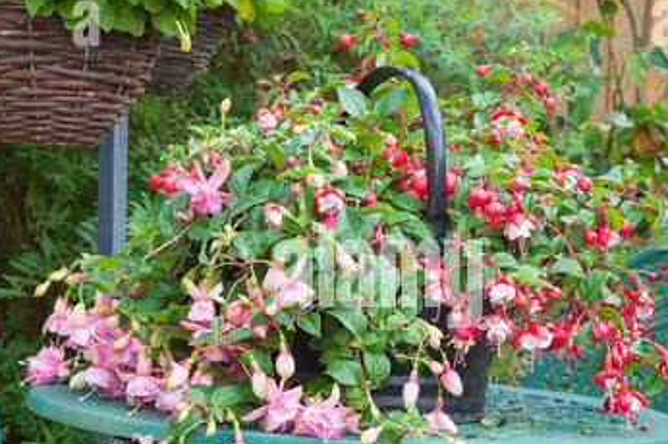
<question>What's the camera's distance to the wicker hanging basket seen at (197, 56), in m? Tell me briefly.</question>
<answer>Around 1.94 meters.</answer>
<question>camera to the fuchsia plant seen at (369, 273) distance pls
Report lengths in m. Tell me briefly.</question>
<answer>Depth: 1.42 meters.</answer>
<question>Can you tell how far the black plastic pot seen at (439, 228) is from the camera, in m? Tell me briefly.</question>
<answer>1.47 meters or so.</answer>
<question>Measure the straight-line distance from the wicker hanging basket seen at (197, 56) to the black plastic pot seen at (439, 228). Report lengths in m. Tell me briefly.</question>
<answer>approx 0.59 meters</answer>
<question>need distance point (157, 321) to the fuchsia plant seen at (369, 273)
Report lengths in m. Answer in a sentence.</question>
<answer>That's roughly 0.22 meters.</answer>
